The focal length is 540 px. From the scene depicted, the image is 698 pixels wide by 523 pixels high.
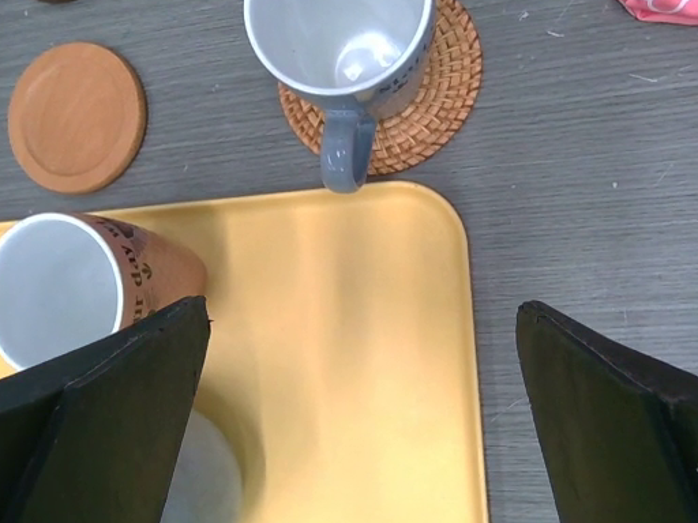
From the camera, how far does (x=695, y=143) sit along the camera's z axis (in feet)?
0.799

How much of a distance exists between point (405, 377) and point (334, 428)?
4.7 cm

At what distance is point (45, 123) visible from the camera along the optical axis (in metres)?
0.318

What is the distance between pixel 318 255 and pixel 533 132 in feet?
0.413

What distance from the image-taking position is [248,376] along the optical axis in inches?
11.60

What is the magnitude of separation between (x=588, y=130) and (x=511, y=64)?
0.050 m

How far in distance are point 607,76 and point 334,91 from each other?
0.488 feet

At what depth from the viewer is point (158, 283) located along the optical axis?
237mm

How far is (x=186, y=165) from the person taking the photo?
0.305m

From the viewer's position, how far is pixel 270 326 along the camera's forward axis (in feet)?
0.957

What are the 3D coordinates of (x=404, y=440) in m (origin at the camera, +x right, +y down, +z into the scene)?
(0.028, 0.092, 0.275)

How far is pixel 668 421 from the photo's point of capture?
0.073 metres

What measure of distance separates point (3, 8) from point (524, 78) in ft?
1.041

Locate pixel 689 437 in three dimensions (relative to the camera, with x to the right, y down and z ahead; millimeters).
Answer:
(45, 23, 68)

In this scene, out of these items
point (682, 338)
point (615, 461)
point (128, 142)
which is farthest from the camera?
point (128, 142)

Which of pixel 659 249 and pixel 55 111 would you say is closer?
pixel 659 249

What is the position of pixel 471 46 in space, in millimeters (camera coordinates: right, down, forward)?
(61, -107, 262)

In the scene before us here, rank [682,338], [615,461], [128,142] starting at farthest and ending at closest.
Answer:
[128,142] > [682,338] > [615,461]

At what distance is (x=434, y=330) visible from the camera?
0.889 feet

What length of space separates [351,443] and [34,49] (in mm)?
300

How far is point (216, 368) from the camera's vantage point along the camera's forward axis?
11.77 inches

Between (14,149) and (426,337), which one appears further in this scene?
(14,149)
